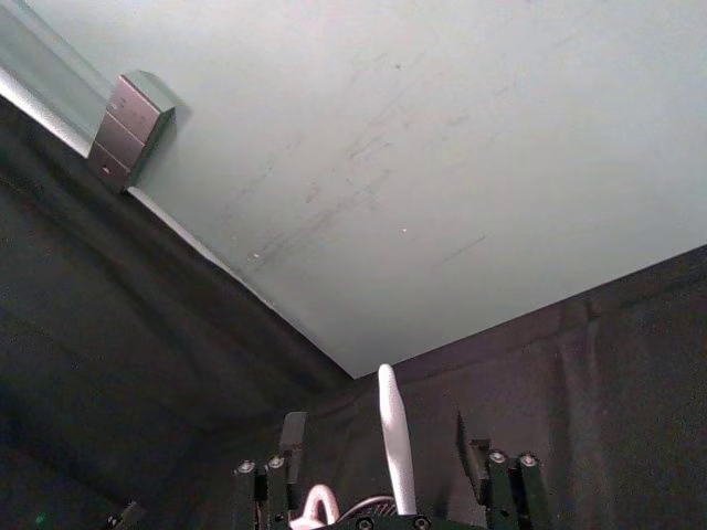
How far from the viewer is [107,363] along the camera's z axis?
0.88 m

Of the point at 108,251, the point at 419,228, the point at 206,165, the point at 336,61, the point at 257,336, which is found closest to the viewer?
the point at 336,61

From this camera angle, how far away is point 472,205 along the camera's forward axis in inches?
28.00

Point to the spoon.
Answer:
[389,426]

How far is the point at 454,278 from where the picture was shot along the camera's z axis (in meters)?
0.81

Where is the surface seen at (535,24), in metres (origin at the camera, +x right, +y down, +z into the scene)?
(0.225, -0.298, 0.532)

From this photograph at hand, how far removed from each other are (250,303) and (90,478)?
0.45 m

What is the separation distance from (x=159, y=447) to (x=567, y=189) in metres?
0.92

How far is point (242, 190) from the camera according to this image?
848mm

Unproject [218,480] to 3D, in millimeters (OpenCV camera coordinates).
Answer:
(-216, 345, 692)

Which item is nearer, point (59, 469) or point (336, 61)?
point (336, 61)

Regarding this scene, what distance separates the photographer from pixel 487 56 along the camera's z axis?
1.870 ft

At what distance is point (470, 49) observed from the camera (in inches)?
22.48

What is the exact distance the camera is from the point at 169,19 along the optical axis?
675 mm

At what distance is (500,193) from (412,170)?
144 mm

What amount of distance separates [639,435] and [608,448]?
2.1cm

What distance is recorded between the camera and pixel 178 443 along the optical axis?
0.93 metres

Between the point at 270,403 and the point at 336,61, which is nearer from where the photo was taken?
the point at 336,61
